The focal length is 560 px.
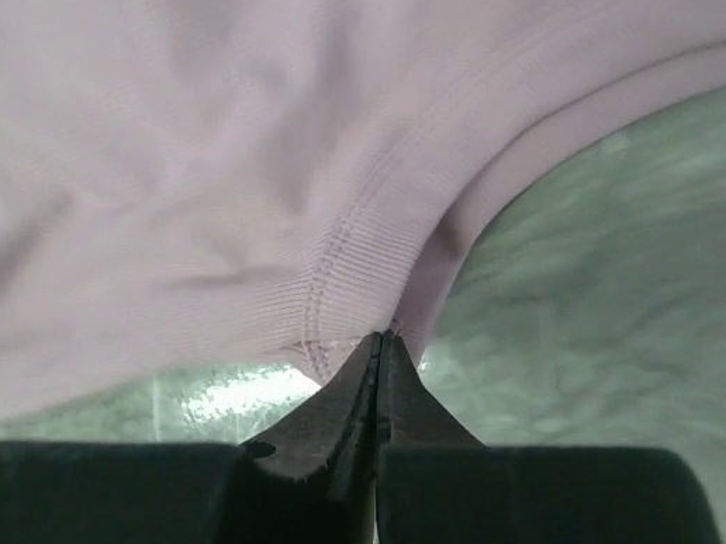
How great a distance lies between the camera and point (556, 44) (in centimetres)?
16.1

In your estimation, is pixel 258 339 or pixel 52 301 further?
pixel 52 301

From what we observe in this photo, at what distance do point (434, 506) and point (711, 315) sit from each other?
6.81 inches

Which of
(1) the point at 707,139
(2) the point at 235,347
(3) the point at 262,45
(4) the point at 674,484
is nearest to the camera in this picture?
(4) the point at 674,484

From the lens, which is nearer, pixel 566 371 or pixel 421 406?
pixel 421 406

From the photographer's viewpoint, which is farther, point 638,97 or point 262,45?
point 262,45

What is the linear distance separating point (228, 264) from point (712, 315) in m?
0.163

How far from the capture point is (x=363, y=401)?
0.324 feet

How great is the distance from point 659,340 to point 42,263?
0.225 metres

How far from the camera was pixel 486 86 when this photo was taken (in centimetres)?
16.8

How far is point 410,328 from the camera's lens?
0.189 meters

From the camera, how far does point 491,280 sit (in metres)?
0.181

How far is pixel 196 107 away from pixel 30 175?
7.1 cm

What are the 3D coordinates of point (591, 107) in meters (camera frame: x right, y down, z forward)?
(0.070, -0.050, 0.164)

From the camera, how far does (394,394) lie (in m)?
0.101

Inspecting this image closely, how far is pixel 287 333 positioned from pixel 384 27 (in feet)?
0.346

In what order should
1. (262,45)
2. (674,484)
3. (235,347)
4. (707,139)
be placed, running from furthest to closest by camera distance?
1. (235,347)
2. (262,45)
3. (707,139)
4. (674,484)

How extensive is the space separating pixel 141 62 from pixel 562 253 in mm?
153

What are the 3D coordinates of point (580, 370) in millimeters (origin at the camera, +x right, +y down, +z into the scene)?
(73, 33, 180)

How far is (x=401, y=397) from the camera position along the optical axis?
0.099 meters

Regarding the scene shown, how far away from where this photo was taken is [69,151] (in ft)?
0.669

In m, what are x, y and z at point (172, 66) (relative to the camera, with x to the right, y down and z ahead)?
(-0.063, -0.068, 0.188)

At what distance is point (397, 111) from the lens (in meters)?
0.178
